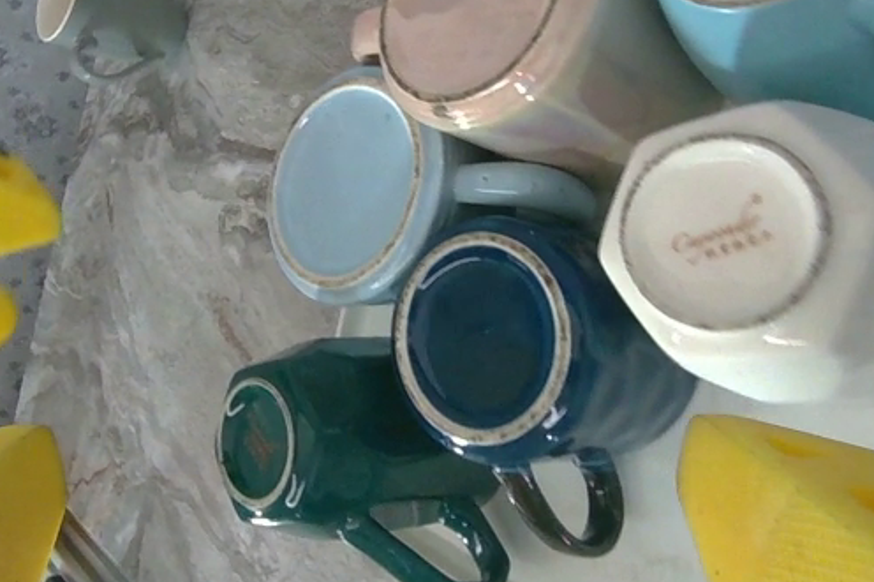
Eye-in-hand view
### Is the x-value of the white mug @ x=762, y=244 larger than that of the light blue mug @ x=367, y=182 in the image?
Yes

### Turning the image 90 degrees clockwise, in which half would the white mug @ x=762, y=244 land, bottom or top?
Bottom

